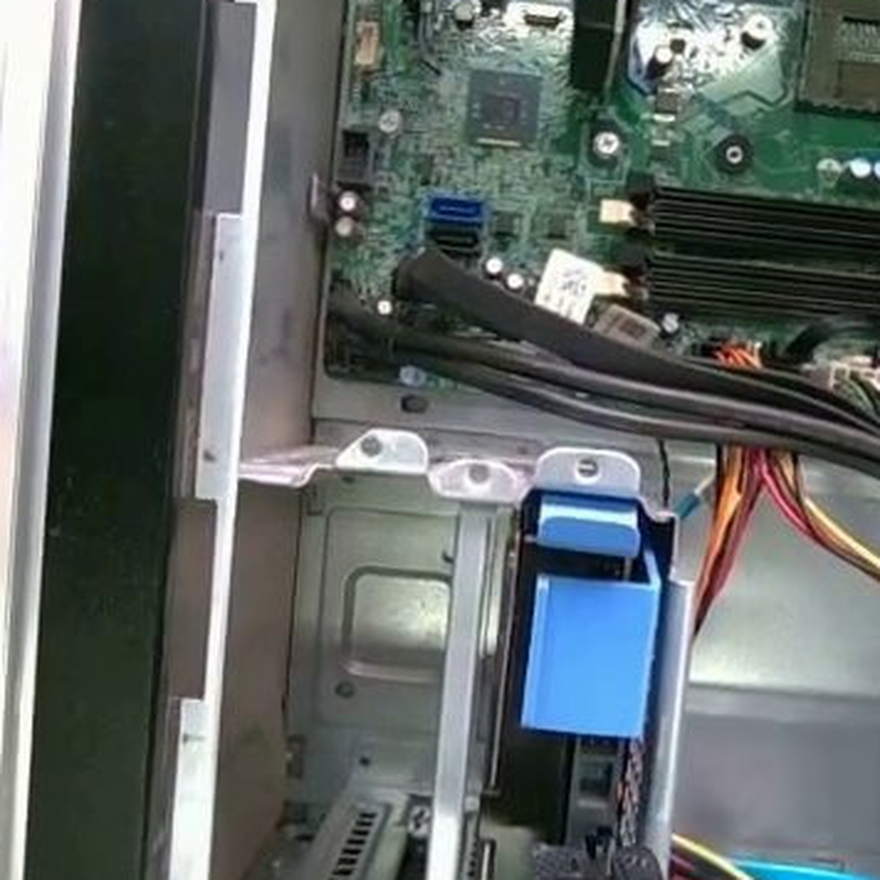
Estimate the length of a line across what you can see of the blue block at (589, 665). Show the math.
Real span: about 2.6 cm
Endpoints: (582, 735), (599, 583)
Span in pixels = sqrt((599 - 582)^2 + (735 - 583)^2) = 153 px
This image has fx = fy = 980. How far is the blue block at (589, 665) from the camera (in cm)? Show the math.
Depth = focal length * real span / span in pixels = 980 * 2.6 / 153 = 16.7 cm
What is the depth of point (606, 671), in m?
0.17
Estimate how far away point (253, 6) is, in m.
0.15
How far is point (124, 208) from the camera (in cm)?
14.3
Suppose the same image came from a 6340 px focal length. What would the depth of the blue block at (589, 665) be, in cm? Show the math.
Depth = focal length * real span / span in pixels = 6340 * 2.6 / 153 = 107.7 cm
